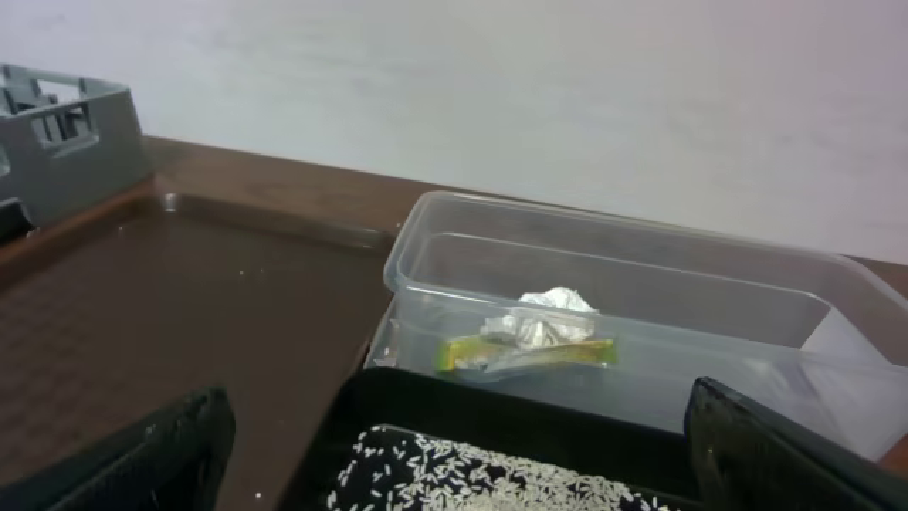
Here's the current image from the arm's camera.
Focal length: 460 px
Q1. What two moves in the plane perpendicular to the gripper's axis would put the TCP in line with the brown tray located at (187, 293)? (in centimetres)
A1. Move 21.4 cm left and 11.1 cm down.

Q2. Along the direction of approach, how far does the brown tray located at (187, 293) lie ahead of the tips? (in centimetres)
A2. Roughly 25.0 cm.

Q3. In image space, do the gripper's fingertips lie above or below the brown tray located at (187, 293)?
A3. In the photo, the gripper's fingertips are below the brown tray located at (187, 293).

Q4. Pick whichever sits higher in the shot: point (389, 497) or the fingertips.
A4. In the shot, the fingertips appear higher than point (389, 497).

